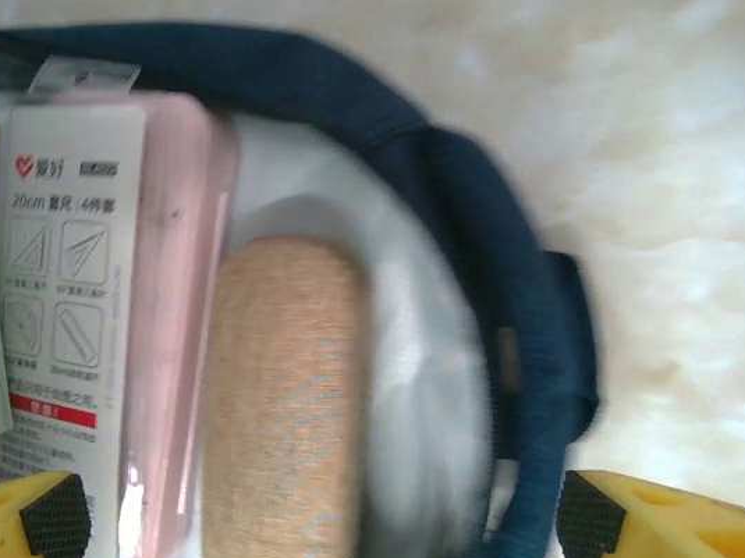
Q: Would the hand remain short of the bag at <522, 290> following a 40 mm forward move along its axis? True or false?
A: True.
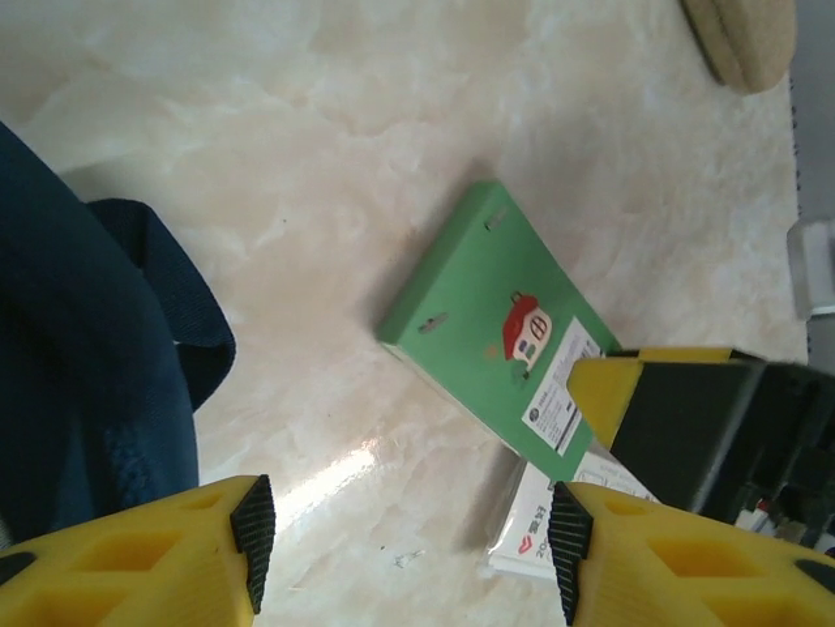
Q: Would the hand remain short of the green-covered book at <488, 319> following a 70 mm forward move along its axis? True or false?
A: True.
